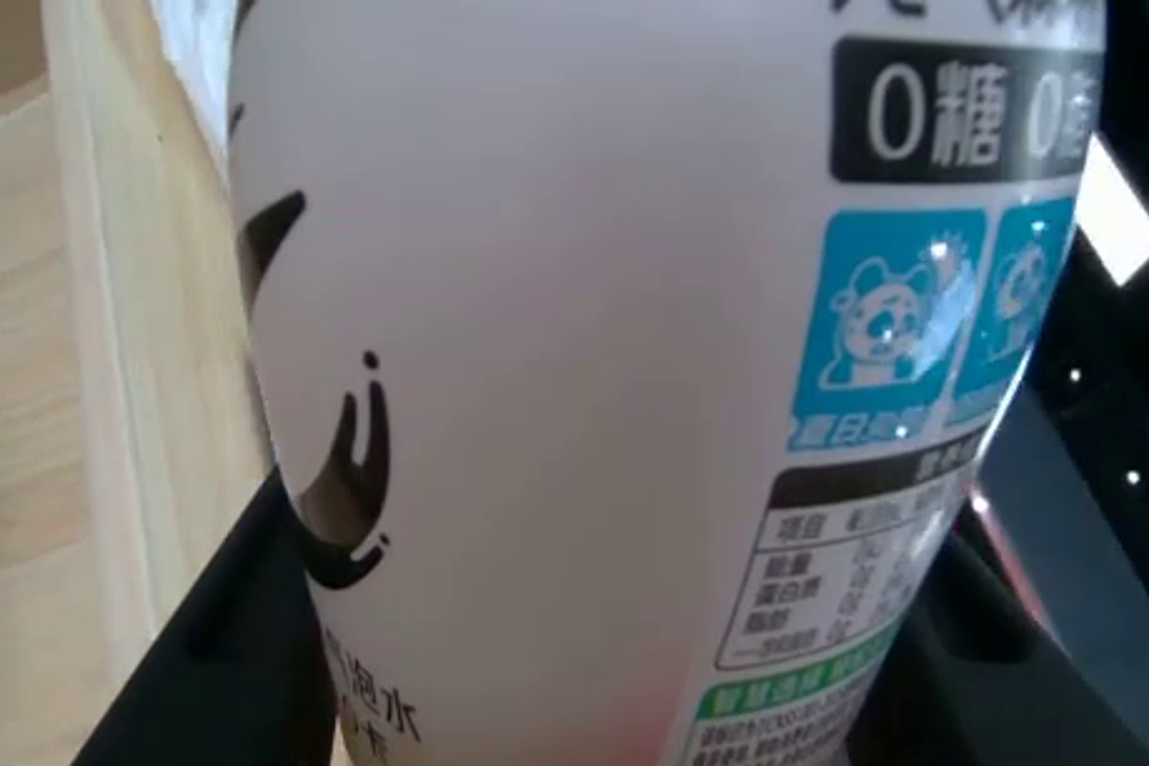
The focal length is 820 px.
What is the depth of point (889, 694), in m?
0.086
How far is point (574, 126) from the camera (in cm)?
4.9
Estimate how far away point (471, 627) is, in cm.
6.8
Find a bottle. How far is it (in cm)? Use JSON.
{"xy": [571, 376], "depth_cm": 5.5}
